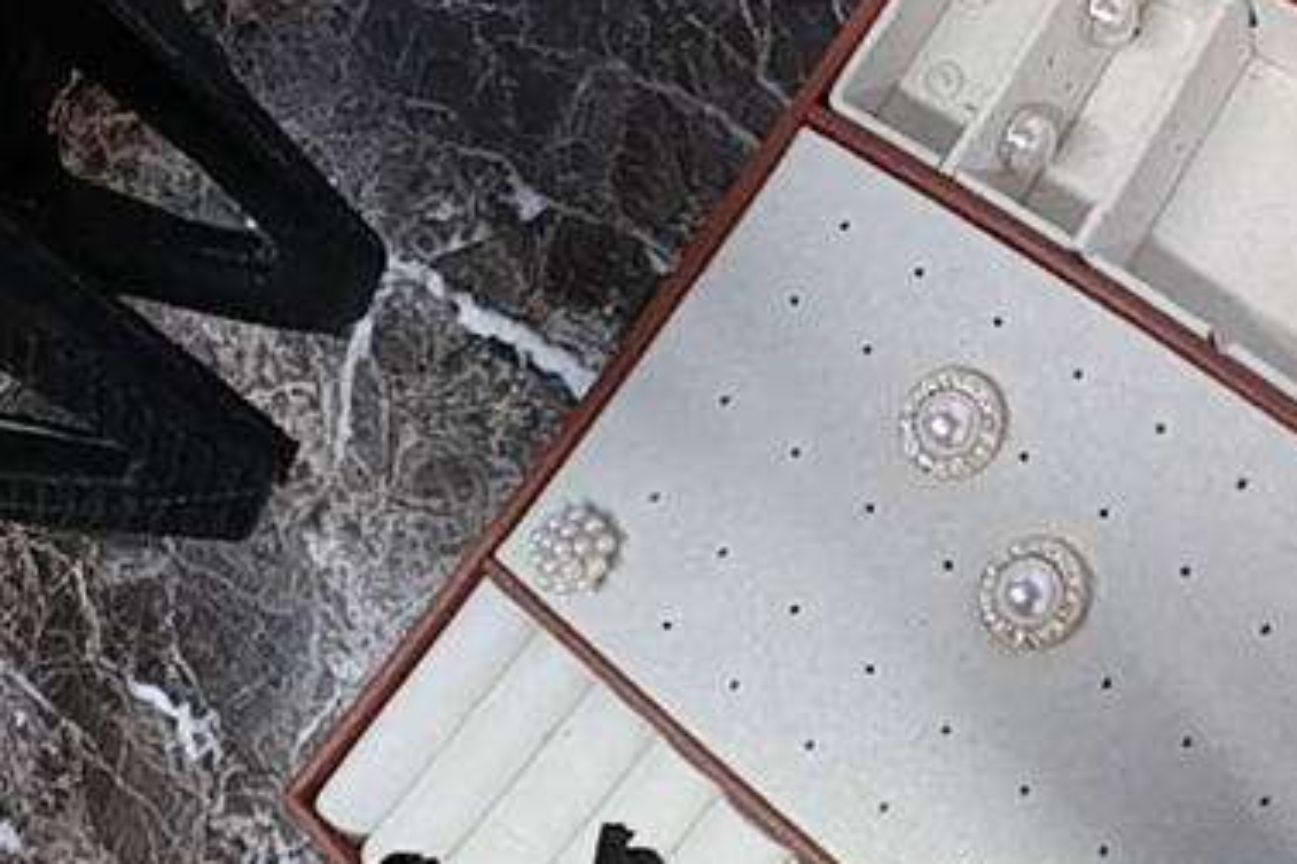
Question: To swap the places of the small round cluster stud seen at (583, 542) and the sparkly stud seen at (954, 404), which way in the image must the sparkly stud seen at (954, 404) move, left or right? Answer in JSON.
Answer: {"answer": "left"}

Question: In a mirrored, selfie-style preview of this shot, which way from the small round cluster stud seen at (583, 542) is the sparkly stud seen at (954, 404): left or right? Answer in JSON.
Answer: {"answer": "left"}

